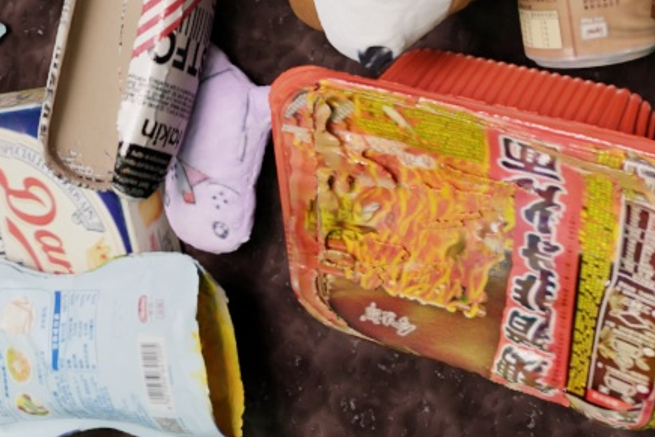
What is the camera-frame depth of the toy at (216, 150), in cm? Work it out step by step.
Opposite edges: (228, 57), (193, 247)
Actual span across the line of sight ≈ 9.9 cm
Apparent span = √((228 − 193)² + (247 − 57)²) = 193 px
Focal length ≈ 1380 px
Distance = focal length × actual span ÷ apparent span = 1380 × 9.9 ÷ 193 = 70.8 cm
